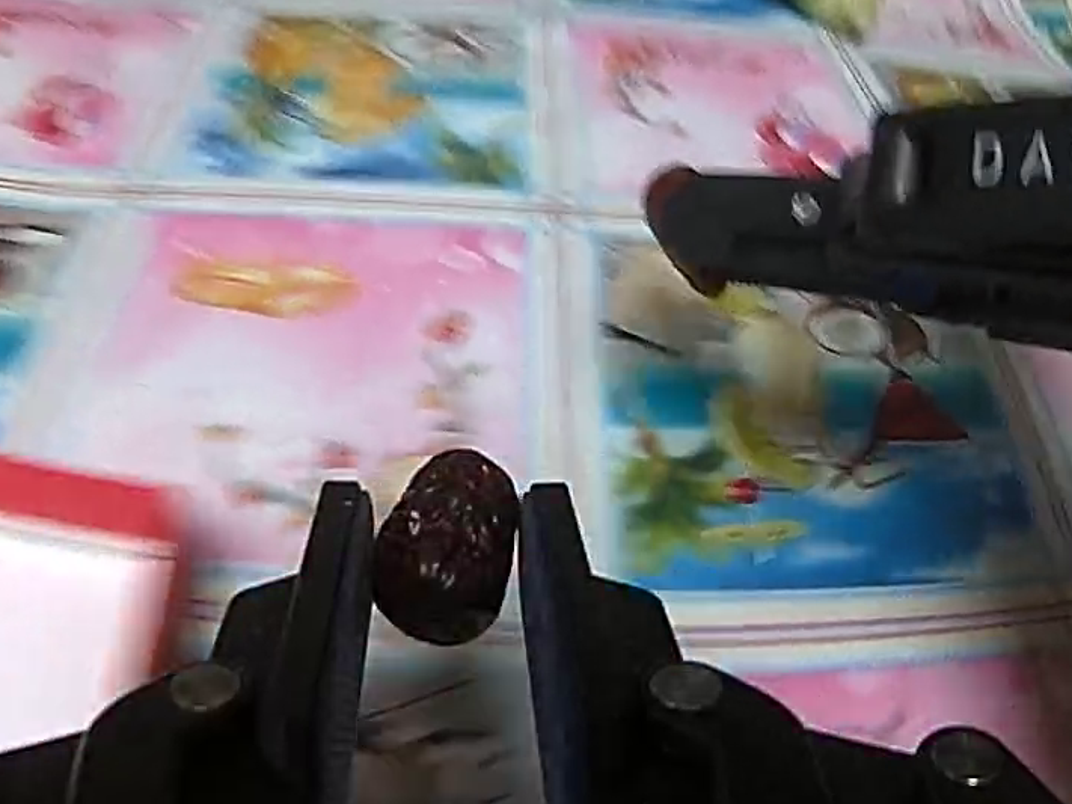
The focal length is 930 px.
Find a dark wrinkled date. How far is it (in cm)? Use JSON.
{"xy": [441, 566], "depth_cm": 11.2}
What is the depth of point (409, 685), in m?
0.190
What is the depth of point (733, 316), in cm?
27.7
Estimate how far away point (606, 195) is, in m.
0.320
